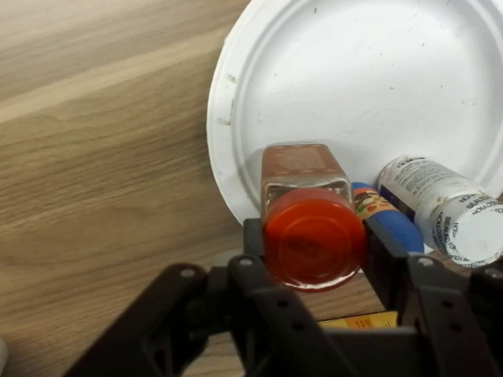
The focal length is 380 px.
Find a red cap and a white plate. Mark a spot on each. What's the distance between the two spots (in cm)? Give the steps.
Red cap: at (315, 229), depth ≈ 15.6 cm
White plate: at (389, 79), depth ≈ 25.3 cm
Difference in the image plane ≈ 11.2 cm
Depth difference = 25.3 - 15.6 = 9.7 cm
Total distance = √(difference in the image plane² + depth difference²) = √(11.2² + 9.7²) = 14.8 cm
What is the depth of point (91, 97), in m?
0.241
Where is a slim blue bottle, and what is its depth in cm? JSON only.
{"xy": [373, 206], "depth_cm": 23.8}
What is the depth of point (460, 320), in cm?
9.1
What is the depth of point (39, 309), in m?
0.292
